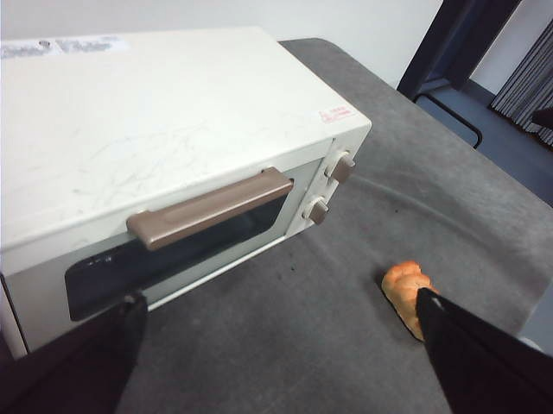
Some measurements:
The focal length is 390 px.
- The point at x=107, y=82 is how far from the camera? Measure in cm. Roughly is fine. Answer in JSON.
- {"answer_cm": 33}
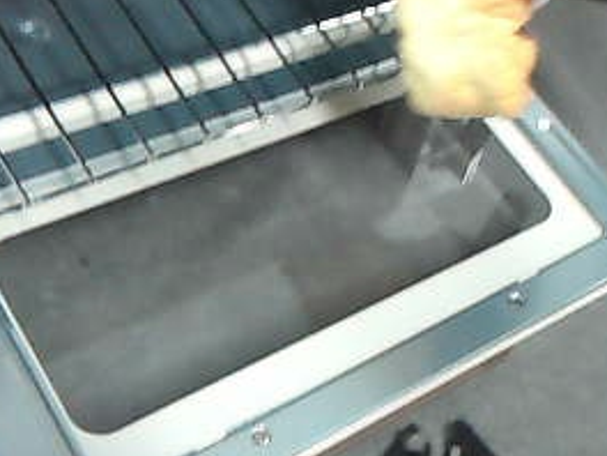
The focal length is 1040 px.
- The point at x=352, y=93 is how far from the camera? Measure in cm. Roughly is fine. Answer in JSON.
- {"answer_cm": 50}
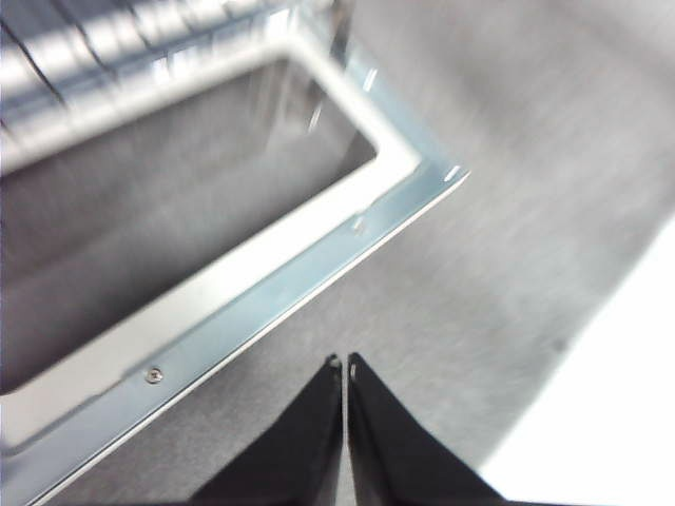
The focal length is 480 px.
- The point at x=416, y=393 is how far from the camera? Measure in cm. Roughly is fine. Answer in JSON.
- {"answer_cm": 27}
